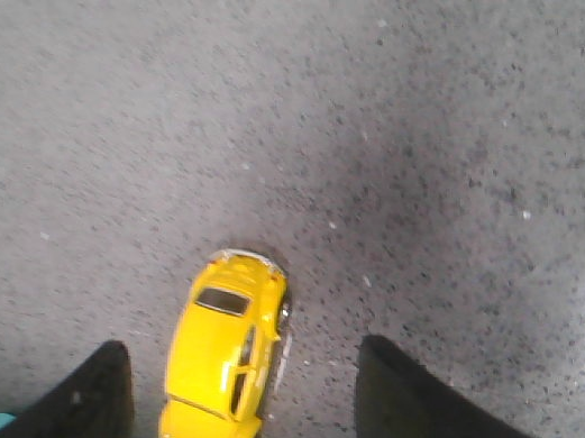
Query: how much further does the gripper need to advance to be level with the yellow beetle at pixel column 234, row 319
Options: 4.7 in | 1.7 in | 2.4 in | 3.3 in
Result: 4.7 in
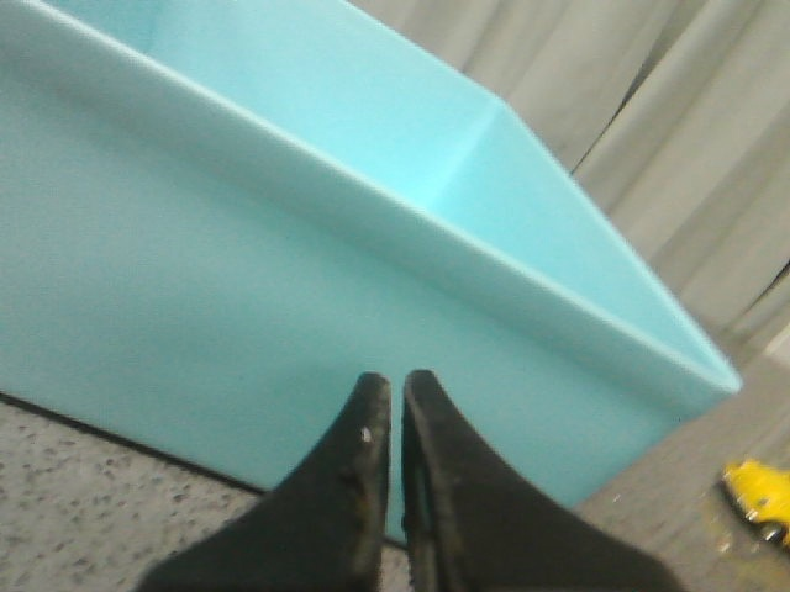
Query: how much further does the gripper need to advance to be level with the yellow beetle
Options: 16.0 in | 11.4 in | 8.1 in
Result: 8.1 in
